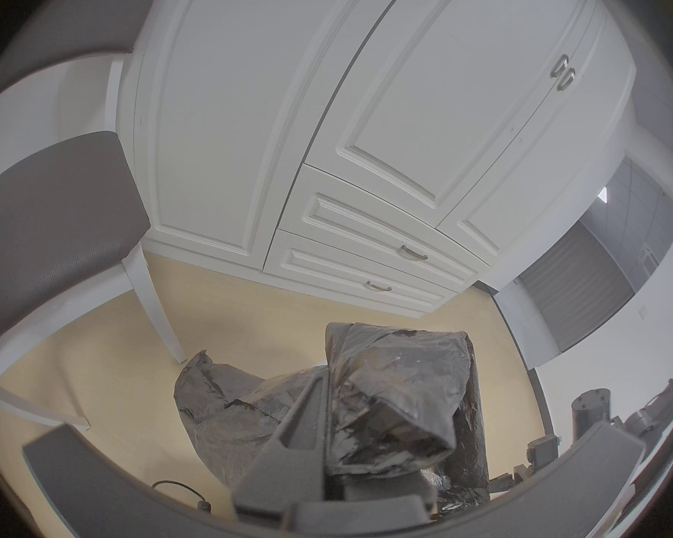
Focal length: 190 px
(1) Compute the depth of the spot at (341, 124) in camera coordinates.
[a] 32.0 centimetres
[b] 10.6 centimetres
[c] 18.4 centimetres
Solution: a
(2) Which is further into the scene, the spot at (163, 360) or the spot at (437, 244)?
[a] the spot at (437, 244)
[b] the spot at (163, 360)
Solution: a
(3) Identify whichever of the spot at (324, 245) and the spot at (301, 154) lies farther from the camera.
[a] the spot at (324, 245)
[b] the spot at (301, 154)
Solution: a
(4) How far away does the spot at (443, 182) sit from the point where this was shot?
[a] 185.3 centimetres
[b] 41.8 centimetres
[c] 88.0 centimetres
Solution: b
